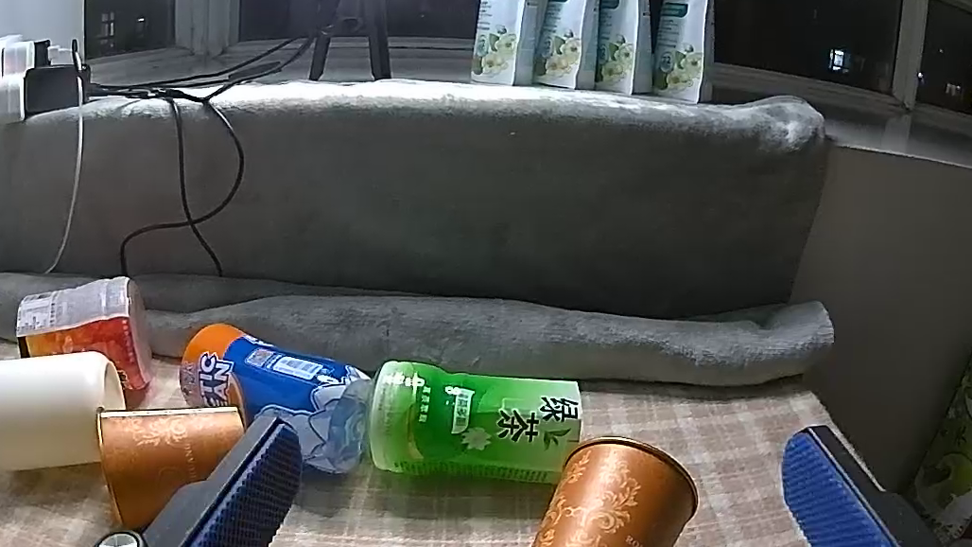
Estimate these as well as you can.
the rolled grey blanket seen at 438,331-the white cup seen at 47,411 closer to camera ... The white cup
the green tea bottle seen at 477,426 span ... 11 centimeters
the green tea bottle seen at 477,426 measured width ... 6 centimeters
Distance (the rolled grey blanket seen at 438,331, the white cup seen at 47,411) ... 27 centimeters
